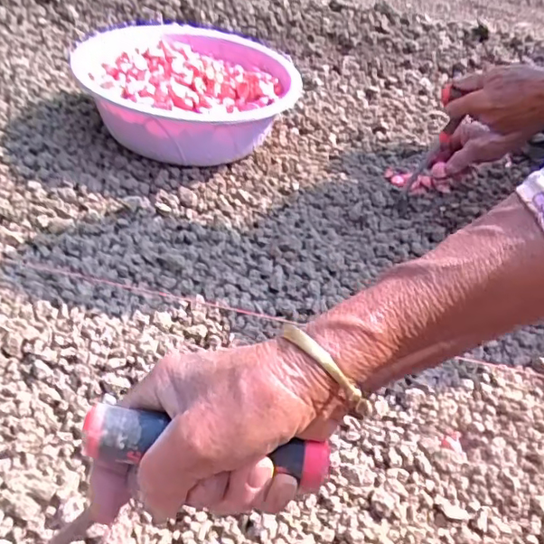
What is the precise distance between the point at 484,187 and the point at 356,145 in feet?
0.821

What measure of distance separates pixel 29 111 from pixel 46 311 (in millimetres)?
545

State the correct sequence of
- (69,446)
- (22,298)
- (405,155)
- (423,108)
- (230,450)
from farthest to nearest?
(423,108), (405,155), (22,298), (69,446), (230,450)

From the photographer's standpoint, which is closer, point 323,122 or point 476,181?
point 476,181

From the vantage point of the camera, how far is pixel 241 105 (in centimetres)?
93.3

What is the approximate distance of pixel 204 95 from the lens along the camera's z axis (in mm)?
961

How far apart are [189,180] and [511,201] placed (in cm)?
71.2

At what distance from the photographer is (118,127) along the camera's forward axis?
91.7cm

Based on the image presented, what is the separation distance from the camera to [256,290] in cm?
73.3

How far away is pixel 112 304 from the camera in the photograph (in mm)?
689

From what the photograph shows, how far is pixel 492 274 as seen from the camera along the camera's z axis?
0.247m

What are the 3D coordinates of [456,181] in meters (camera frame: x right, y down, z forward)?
(0.327, -0.161, 1.009)

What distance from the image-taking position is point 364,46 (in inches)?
58.93

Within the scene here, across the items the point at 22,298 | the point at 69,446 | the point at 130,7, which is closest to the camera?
the point at 69,446

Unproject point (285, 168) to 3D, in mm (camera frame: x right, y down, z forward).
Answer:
(23, -181, 998)

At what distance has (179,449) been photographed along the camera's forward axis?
9.60 inches

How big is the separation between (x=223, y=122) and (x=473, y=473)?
581 millimetres

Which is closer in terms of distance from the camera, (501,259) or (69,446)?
(501,259)

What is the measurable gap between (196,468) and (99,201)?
0.665 m

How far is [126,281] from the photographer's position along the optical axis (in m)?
0.717

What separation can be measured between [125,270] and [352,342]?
0.531 meters

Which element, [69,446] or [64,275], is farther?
[64,275]

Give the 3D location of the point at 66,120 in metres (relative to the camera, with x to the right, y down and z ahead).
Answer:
(-0.374, -0.275, 1.037)
